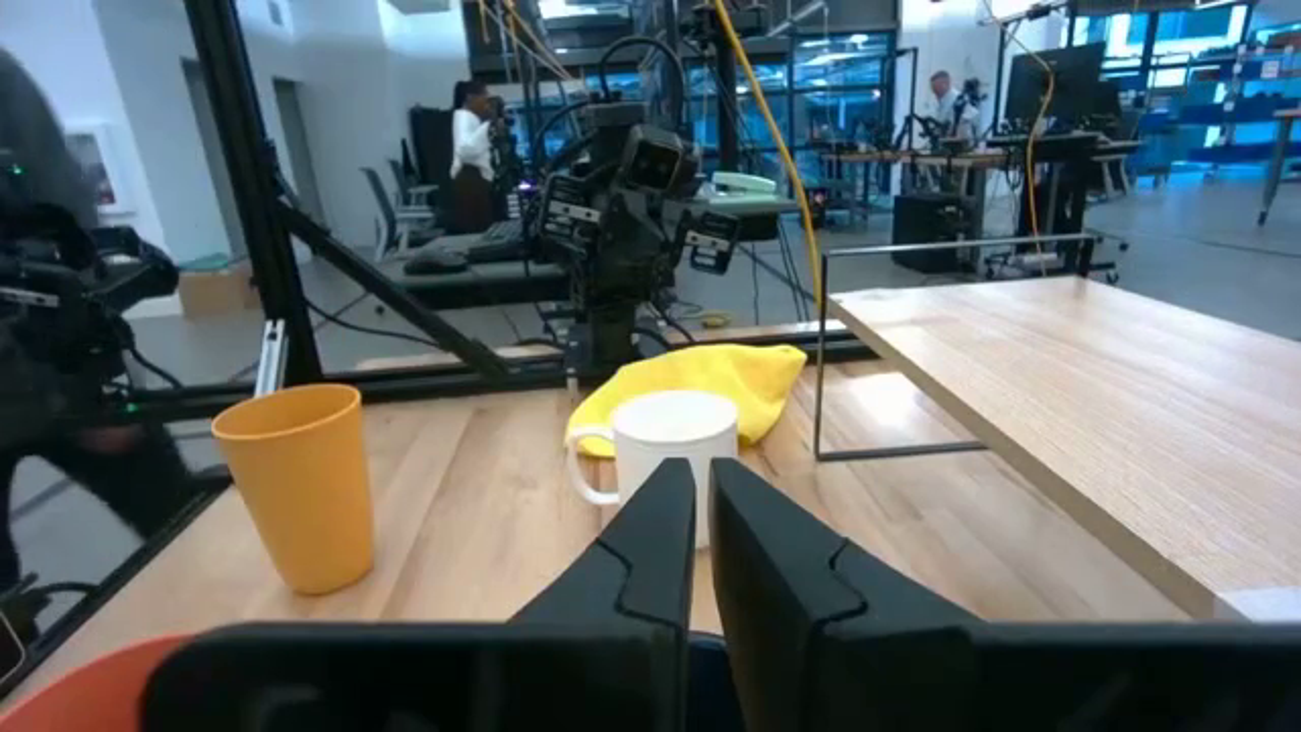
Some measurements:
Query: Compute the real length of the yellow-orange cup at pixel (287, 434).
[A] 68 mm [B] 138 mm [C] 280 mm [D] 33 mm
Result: B
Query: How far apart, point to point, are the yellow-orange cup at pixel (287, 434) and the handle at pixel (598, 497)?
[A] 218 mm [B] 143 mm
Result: A
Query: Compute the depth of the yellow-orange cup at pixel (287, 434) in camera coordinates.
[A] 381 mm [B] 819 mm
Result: A
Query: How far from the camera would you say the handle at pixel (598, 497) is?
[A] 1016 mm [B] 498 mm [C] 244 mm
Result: B
